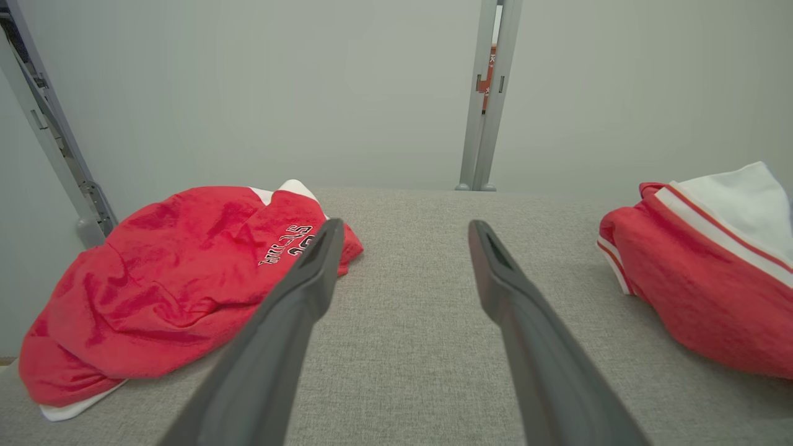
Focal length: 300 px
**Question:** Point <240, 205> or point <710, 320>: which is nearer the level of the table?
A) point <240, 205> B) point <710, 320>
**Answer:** A) point <240, 205>

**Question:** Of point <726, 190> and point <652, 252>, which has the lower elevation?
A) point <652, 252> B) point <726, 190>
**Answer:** A) point <652, 252>

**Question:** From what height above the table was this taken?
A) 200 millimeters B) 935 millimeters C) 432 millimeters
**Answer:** A) 200 millimeters

